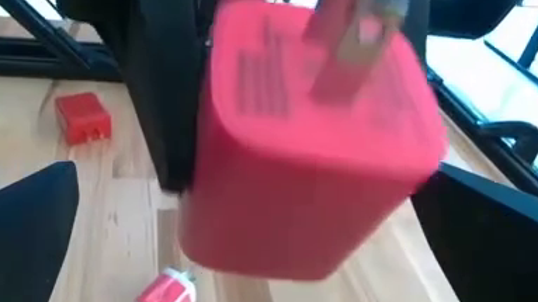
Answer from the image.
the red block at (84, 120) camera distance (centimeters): 47.2
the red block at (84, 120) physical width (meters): 0.048
